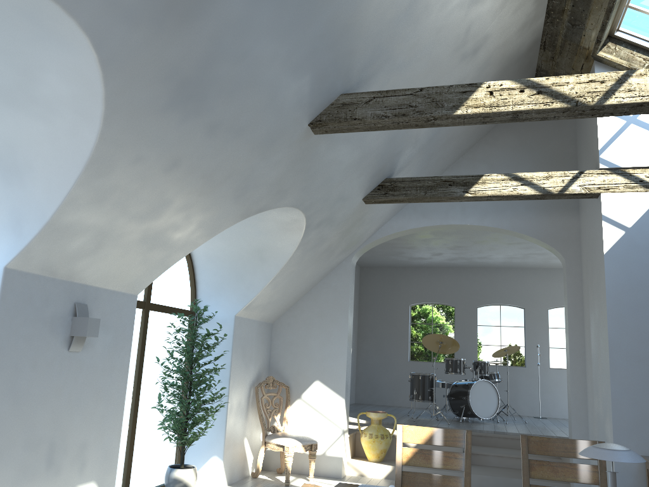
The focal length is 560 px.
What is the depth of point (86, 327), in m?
3.763
